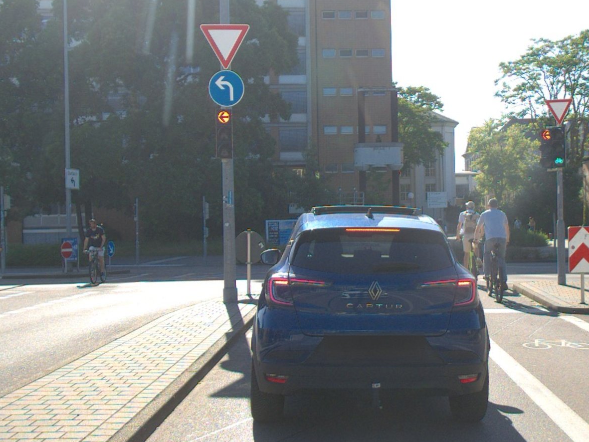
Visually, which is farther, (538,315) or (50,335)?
(538,315)

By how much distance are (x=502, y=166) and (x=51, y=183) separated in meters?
41.2

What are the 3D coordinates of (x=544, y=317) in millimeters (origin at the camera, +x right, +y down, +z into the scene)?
(3909, 1444, 12316)

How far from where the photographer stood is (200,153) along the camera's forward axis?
182 feet

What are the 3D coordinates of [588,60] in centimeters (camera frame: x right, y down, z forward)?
(2514, -1313, 6704)

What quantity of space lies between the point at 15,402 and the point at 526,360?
516 centimetres

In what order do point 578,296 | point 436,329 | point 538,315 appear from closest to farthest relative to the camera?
point 436,329 → point 538,315 → point 578,296

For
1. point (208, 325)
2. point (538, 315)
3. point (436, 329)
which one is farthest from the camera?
point (538, 315)

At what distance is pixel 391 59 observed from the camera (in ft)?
260

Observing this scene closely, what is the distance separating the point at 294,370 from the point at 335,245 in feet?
2.92

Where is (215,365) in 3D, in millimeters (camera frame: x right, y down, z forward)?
(-794, 1402, 8311)

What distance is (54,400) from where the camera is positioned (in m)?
6.52

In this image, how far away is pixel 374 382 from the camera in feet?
18.1

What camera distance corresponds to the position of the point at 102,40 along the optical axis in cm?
5286

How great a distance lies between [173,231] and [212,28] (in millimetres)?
44371

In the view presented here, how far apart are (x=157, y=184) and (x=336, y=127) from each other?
31.5 m

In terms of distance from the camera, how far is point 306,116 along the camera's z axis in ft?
262

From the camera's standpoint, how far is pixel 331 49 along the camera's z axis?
261ft

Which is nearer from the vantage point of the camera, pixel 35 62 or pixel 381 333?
pixel 381 333

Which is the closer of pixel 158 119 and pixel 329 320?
pixel 329 320

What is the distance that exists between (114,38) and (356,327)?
4805 cm

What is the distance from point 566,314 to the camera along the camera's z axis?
1269cm

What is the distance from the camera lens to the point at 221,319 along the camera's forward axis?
1153 cm
